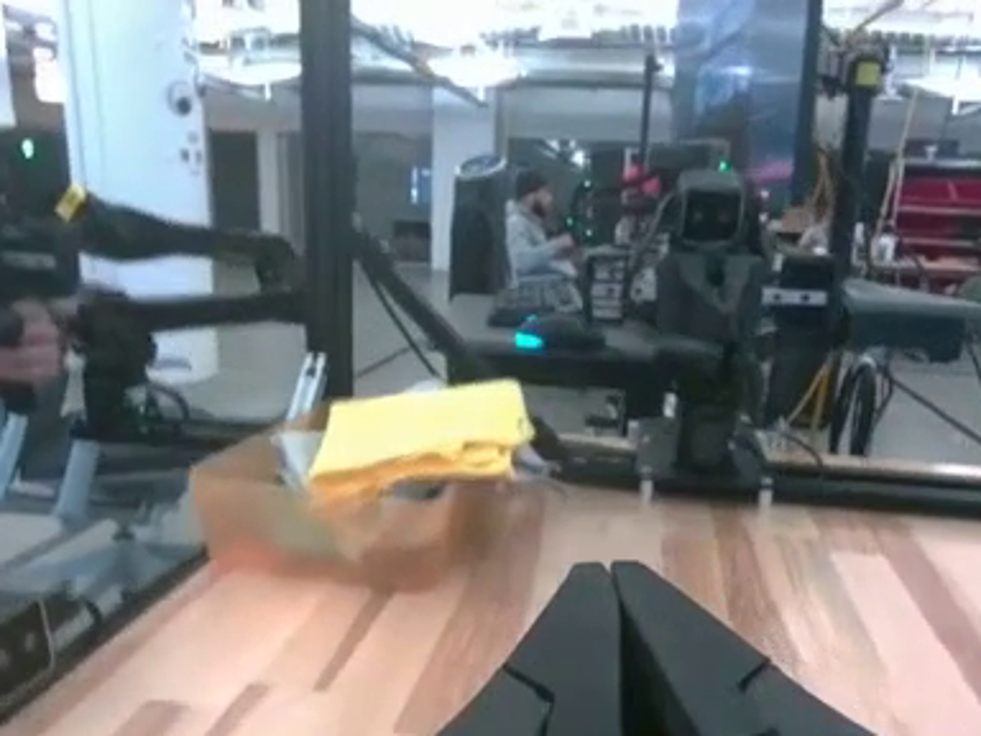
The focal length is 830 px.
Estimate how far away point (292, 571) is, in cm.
57.6
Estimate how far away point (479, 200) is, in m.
3.678
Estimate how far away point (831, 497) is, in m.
0.759
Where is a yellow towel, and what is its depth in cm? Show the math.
Pixel: (427, 435)
Opposite edges: (318, 454), (530, 424)
Span in the image = √((530 - 318)² + (454 - 424)²) = 214 px
Real span ≈ 15.1 cm
Depth = focal length · real span / span in the image = 830 · 15.1 / 214 = 58.6 cm
